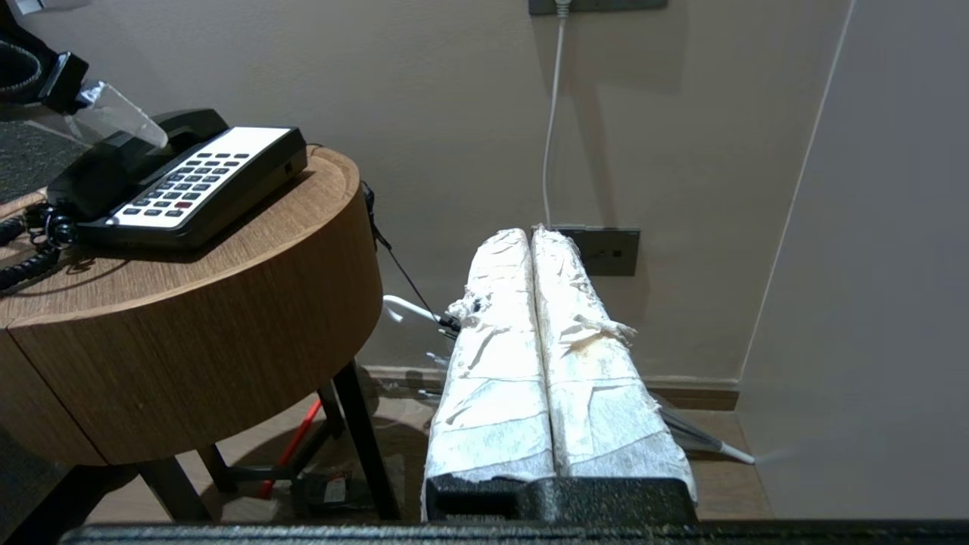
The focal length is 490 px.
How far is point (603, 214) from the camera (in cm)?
78.2
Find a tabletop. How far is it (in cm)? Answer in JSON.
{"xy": [227, 250], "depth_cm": 43.0}
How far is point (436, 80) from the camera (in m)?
0.688
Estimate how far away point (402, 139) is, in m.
0.746
